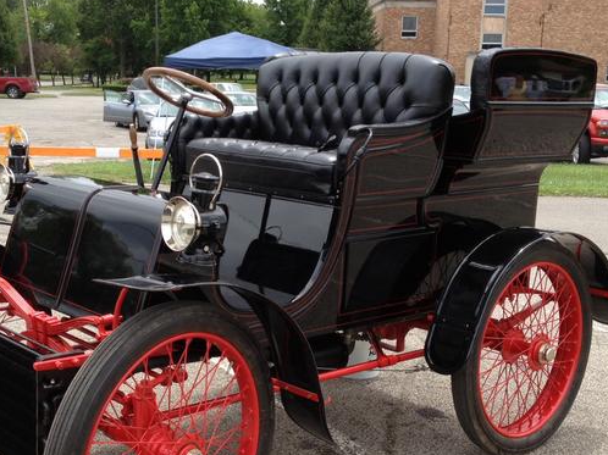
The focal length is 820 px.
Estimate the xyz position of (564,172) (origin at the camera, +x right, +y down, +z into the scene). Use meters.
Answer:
(4.31, -0.90, 13.97)

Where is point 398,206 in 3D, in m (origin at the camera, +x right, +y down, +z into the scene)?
(0.37, -0.08, 3.22)

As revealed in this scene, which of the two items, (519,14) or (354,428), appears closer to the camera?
(354,428)

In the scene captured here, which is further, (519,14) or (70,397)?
(519,14)

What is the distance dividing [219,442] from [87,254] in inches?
37.9

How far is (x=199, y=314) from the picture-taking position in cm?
226

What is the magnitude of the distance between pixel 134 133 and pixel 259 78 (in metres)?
1.36

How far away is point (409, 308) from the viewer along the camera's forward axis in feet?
11.2

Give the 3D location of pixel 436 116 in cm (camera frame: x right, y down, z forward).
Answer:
(52, -44, 331)

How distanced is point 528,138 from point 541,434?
4.12 ft

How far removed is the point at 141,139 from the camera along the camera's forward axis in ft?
63.5

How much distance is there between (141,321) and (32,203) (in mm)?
1214

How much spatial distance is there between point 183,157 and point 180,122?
0.21 meters

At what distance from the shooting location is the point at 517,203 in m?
3.83

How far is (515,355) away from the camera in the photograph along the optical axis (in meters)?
3.55

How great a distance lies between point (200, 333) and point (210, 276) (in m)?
0.32

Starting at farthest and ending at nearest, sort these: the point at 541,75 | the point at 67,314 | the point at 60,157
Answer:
the point at 60,157 > the point at 541,75 > the point at 67,314

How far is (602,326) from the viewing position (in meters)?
5.47

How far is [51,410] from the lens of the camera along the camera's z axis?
7.44 feet

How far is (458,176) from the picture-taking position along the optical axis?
346cm

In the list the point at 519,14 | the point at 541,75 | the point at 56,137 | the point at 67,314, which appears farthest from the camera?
the point at 519,14

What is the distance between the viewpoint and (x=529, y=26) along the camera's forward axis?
42.7 metres

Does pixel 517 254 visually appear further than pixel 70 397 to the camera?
Yes
